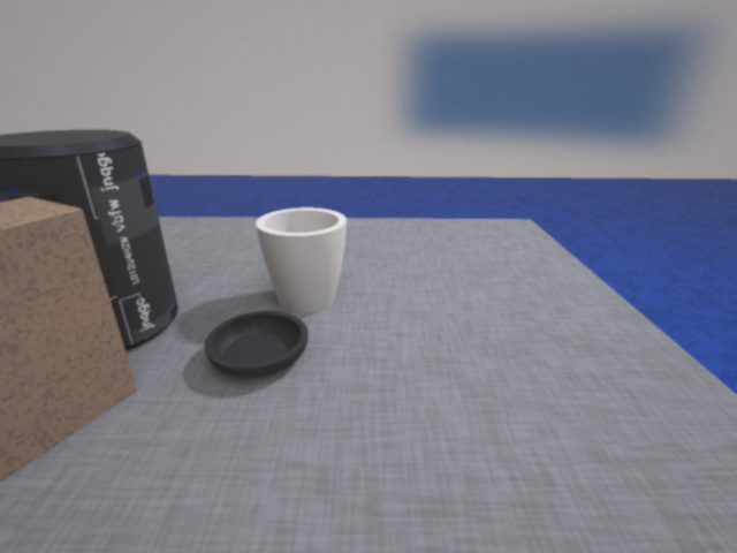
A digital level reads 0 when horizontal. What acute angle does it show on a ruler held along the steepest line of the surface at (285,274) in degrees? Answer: 80
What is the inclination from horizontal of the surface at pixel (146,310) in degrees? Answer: 90
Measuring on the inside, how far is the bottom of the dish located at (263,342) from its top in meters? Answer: 0.009
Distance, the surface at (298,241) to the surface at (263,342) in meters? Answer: 0.061
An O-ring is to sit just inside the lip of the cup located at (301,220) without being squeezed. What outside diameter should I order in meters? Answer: 0.047
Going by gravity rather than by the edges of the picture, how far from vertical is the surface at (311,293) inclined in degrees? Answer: 13
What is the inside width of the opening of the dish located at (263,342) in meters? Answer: 0.046
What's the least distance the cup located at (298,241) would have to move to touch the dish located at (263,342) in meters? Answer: 0.018
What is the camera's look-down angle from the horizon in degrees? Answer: 26
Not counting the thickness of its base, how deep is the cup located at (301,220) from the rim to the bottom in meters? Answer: 0.048
